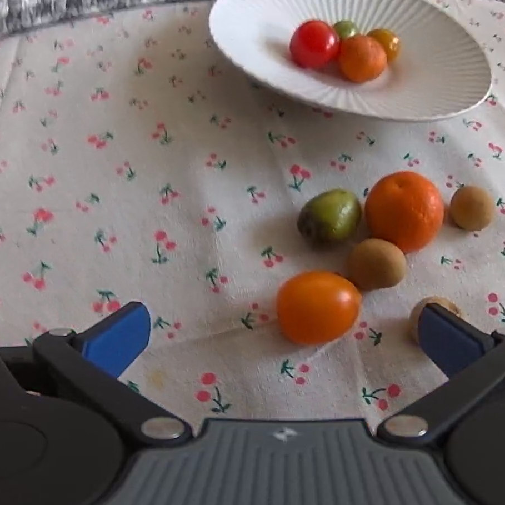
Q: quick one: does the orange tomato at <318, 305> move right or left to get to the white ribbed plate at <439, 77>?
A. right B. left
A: A
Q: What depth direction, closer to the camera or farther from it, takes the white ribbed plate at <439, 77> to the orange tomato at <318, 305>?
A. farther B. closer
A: B
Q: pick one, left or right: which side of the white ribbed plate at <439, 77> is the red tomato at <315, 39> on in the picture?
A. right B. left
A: B
